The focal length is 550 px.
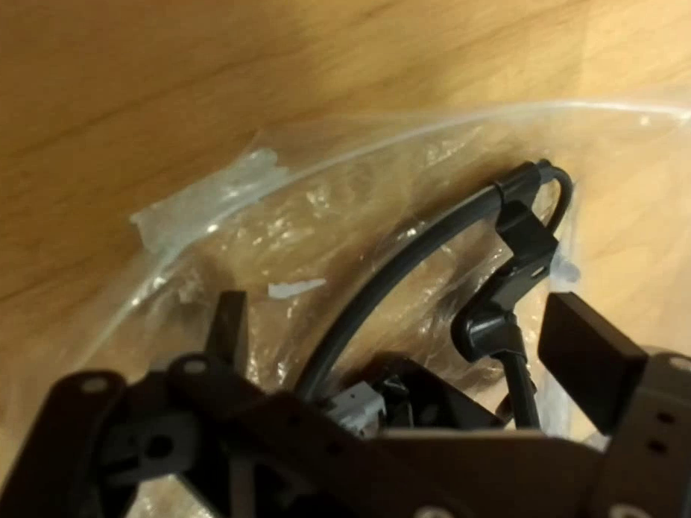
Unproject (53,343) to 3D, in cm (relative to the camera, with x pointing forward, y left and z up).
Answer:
(13.5, 7.5, -2.2)

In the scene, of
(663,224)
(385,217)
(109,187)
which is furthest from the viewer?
(663,224)

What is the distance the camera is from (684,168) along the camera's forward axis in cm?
26.0

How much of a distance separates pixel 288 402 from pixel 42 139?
0.08 meters

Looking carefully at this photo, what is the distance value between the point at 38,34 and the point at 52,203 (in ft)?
0.12

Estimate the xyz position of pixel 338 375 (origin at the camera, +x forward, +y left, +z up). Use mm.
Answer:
(202, 3, -43)

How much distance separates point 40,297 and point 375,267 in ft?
0.33

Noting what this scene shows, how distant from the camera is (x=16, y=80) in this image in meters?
0.10

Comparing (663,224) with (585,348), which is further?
(663,224)

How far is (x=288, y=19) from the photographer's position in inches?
5.01

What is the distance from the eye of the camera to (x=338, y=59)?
0.14m

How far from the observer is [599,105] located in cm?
20.5

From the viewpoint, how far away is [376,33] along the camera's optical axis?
0.465 feet

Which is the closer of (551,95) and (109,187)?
(109,187)

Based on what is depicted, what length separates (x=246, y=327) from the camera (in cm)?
14.3

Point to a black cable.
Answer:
[378,291]

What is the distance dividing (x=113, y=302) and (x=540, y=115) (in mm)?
148

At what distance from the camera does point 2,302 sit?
123mm
